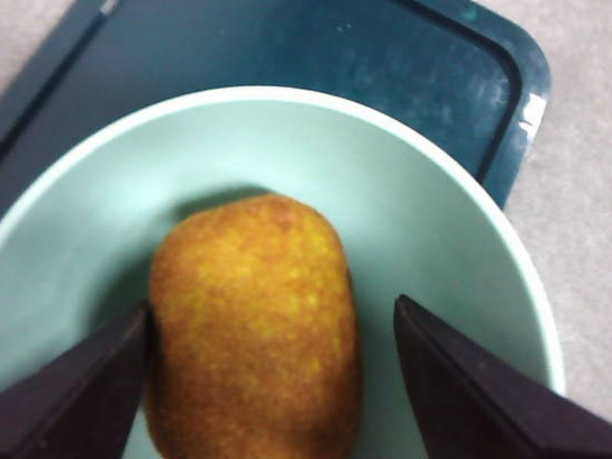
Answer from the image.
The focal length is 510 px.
which one closer to gripper, the teal bowl at 63,263 or the dark tray at 195,5?
the teal bowl

